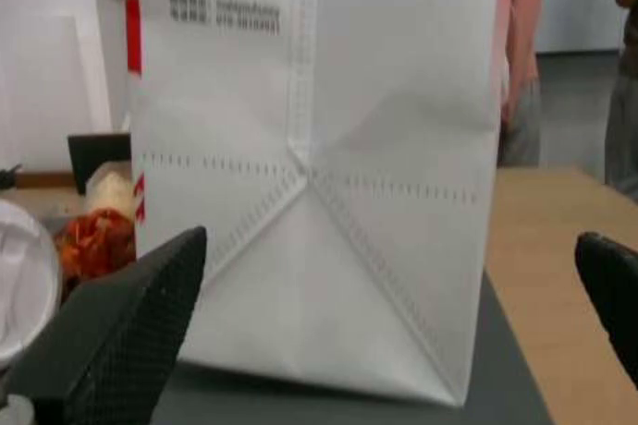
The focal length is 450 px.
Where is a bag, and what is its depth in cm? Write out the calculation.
Pixel: (321, 165)
Opposite edges: (130, 136), (495, 148)
Apparent size = √((495 − 130)² + (148 − 136)²) = 365 px
Real size ≈ 18.6 cm
Distance = focal length × real size / apparent size = 450 × 18.6 / 365 = 22.9 cm
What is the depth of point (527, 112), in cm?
172.8
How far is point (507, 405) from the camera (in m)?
0.23
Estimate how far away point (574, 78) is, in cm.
272.8
